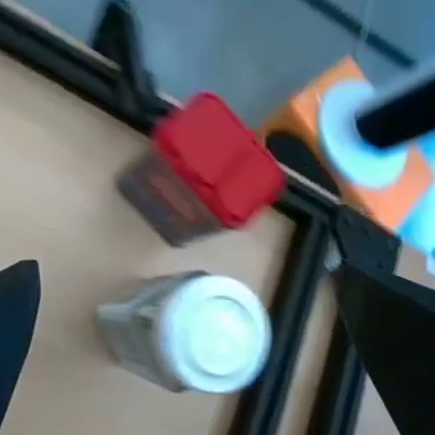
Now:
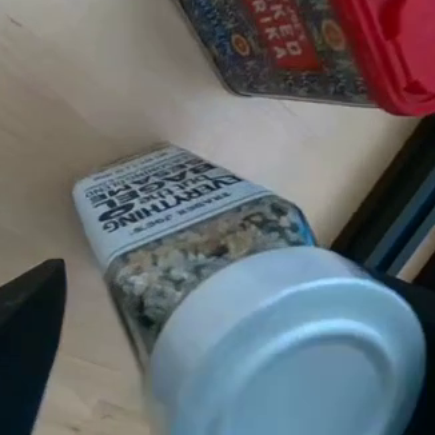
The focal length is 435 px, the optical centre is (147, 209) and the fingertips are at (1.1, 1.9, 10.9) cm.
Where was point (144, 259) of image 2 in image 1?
[143, 304]
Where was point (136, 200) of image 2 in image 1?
[136, 295]
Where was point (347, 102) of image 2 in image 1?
[221, 232]
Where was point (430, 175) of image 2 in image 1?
[299, 272]
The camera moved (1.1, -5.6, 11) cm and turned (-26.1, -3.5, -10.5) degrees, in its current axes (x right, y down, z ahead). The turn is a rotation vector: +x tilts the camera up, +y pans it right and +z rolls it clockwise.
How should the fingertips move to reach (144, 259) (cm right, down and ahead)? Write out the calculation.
In image 1: (143, 304)
Lens distortion: small
Without the rotation = (143, 304) rotated by (26.1, 3.5, 10.5) degrees = (171, 104)
Disparity in y = 104 − 259 = -155 px
Pixels from centre = 104 − 209 = -105 px
Depth = (focal length × move down − pixels from centre × move ahead) ÷ disparity = (435 × (-5.6) − (-105) × 11) ÷ (-155) = (-2436 − (-1155)) ÷ (-155) = -1281 ÷ (-155) = 8.3 cm
Right of the camera = (x − centre x) × depth ÷ focal length = (144 − 147) × 8.3 ÷ 435 = -0.1 cm
Down from the camera = (y − centre y) × depth ÷ focal length = (259 − 209) × 8.3 ÷ 435 = 1.0 cm
From the fingertips = (right, down, depth) − fingertips = (-0.1, 1.0, 8.3) − (1.1, 1.9, 10.9) = (-1.2, -0.9, -2.6) cm
Between the fingers? maybe
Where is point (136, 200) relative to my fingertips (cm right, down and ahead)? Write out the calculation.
In image 1: (136, 295)
Lens distortion: small
Without the rotation = (136, 295) rotated by (26.1, 3.5, 10.5) degrees = (166, 93)
Disparity in y = 93 − 200 = -107 px
Pixels from centre = 93 − 209 = -116 px
Depth = (focal length × move down − pixels from centre × move ahead) ÷ disparity = (435 × (-5.6) − (-116) × 11) ÷ (-107) = (-2436 − (-1276)) ÷ (-107) = -1160 ÷ (-107) = 10.8 cm
Right of the camera = (x − centre x) × depth ÷ focal length = (136 − 147) × 10.8 ÷ 435 = -0.3 cm
Down from the camera = (y − centre y) × depth ÷ focal length = (200 − 209) × 10.8 ÷ 435 = -0.2 cm
From the fingertips = (right, down, depth) − fingertips = (-0.3, -0.2, 10.8) − (1.1, 1.9, 10.9) = (-1.4, -2.1, -0.1) cm
Between the fingers? no
